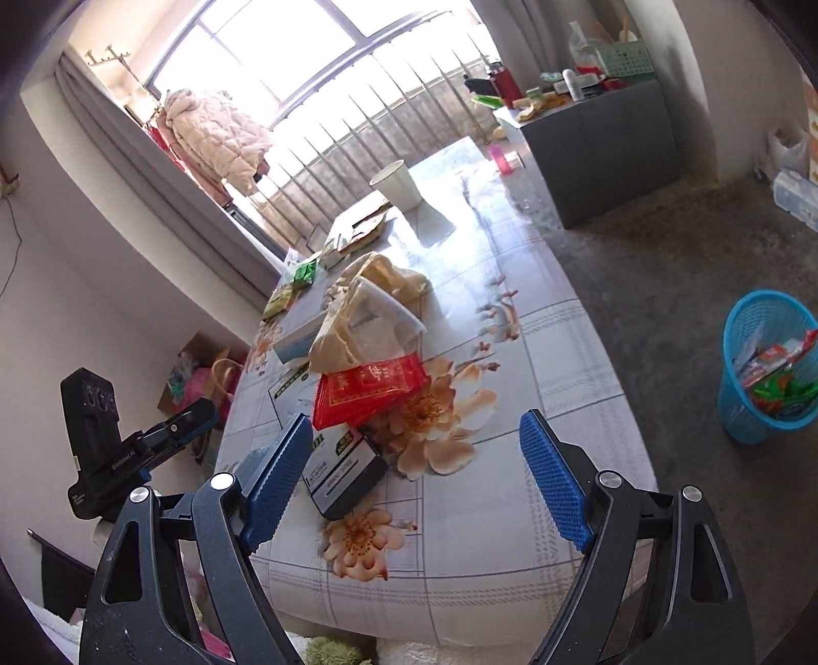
Guess the length of the red packet at (x=370, y=388).

About 10.4 cm

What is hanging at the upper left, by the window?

It is a pale, puffy quilted jacket.

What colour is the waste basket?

The waste basket is blue.

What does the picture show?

A gripper with two blue-padded fingers reaches toward a cluttered table with a floral cover, in a room with a bright window.

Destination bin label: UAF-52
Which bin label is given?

UAF-52

